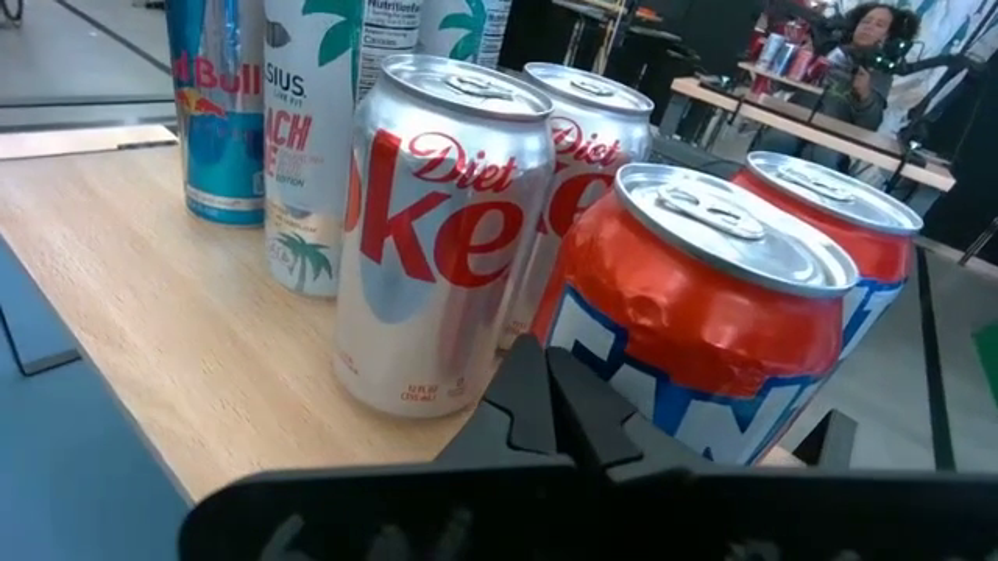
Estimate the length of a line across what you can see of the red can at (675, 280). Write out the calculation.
Real size: about 5.9 cm
Endpoints: (584, 212), (818, 387)
Size in pixels = sqrt((818 - 584)^2 + (387 - 212)^2) = 292 px
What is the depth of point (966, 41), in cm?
260.6
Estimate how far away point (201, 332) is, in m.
0.208
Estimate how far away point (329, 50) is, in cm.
17.8
